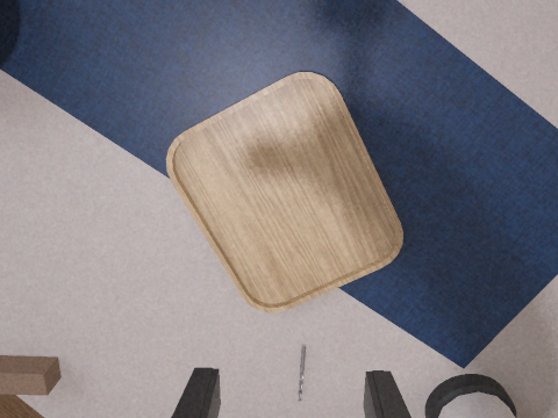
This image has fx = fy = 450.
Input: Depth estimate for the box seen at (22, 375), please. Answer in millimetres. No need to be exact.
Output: roughly 451 mm
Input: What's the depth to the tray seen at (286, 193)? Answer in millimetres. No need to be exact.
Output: roughly 410 mm
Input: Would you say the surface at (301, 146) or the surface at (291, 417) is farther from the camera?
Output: the surface at (291, 417)
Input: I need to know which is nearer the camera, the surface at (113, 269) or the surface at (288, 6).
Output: the surface at (288, 6)
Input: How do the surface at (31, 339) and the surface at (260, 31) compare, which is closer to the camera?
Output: the surface at (260, 31)
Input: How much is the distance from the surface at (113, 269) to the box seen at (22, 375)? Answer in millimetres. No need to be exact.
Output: roughly 141 mm
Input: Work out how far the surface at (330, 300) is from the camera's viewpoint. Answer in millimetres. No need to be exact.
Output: roughly 447 mm
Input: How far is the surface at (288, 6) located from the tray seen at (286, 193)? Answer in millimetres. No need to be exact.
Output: roughly 157 mm
